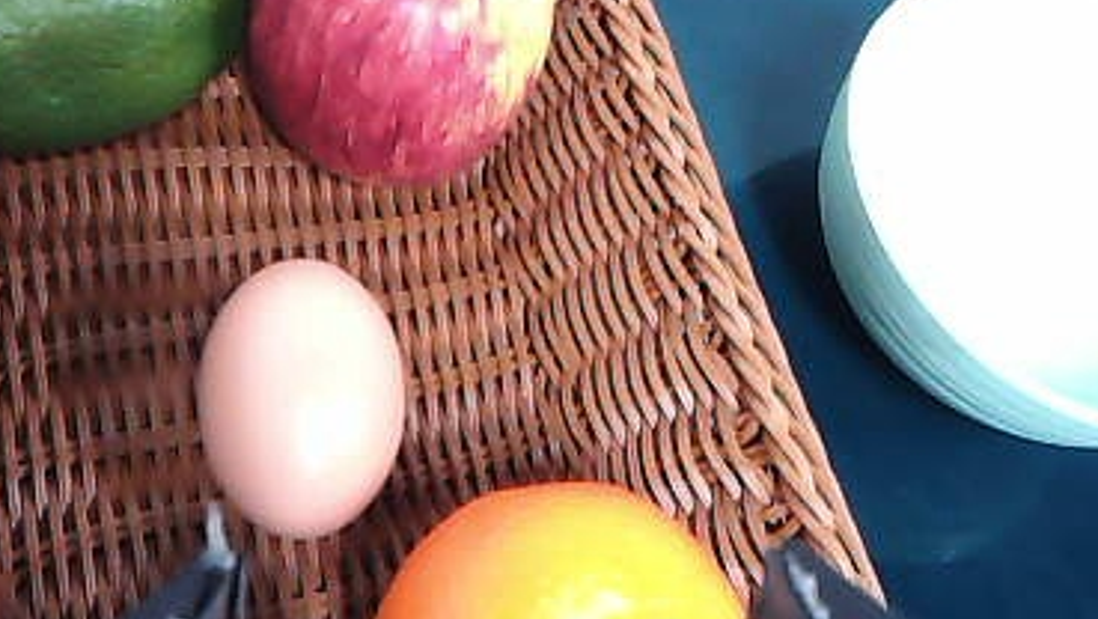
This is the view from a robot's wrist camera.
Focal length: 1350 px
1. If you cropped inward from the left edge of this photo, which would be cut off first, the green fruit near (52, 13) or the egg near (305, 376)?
the green fruit
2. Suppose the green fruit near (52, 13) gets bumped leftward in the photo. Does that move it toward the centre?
no
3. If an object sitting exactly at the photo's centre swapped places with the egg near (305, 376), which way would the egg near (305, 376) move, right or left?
right
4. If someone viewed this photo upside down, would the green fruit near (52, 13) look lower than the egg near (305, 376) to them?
yes
